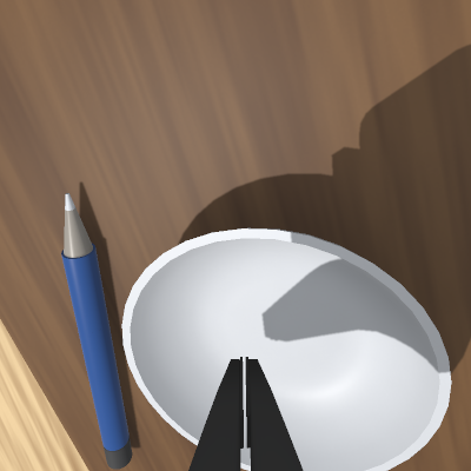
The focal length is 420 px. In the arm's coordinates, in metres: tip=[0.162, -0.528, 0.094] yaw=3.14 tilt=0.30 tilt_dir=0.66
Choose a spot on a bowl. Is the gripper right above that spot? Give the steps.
Bowl: at (305, 339)
Spot straight below the gripper: (254, 335)
Gap right in the picture: about 0.019 m
Gap up in the picture: about 0.001 m
Picture right, in the arm's axes = (cos(yaw), sin(yaw)) = (cos(3.14), sin(3.14)) = (-1.000, 0.002)
Picture up, in the arm's axes = (-sin(yaw), cos(yaw)) = (-0.002, -1.000)
Move = gap right * picture right + gap up * picture up = 0.019 * (-1.000, 0.002) + 0.001 * (-0.002, -1.000) = (-0.019, -0.001) m
Goal = tip + move = (0.162, -0.528) + (-0.019, -0.001) = (0.143, -0.529) m
Length of the move = sqrt((-0.019)^2 + (-0.001)^2) = 0.019 m
Lined up (within 0.02 m)? 0.019 < 0.02, so yes
